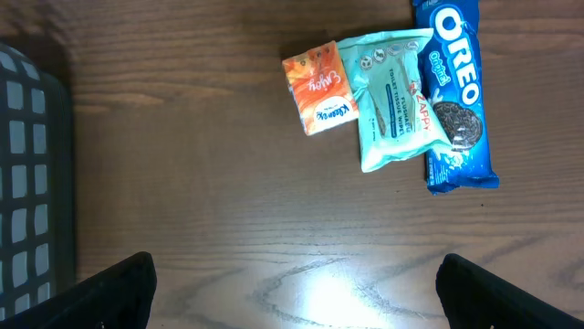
Question: What is the fingertip distance to the blue Oreo pack near (459, 165) (centimeters)? Answer in a sentence.
Answer: The blue Oreo pack near (459, 165) is located 22.9 centimetres from the end effector's fingertips.

Question: Forward distance along the approach axis, fingertips to the orange packet (centimeters)? Answer in a sentence.
Answer: Along the gripper's pointing direction, the orange packet lies ahead of the fingertips by 20.4 centimetres.

Question: So how far away from us is the teal pack near (400, 128) in this picture (centimeters)? Answer in a sentence.
Answer: From where the picture was taken, the teal pack near (400, 128) is about 25.8 centimetres away.

Question: How far left or right should I steer the arm to line up with the orange packet (centimeters)? Answer in a sentence.
Answer: With respect to the gripper tips, the lateral displacement of the orange packet is 2.3 centimetres right.

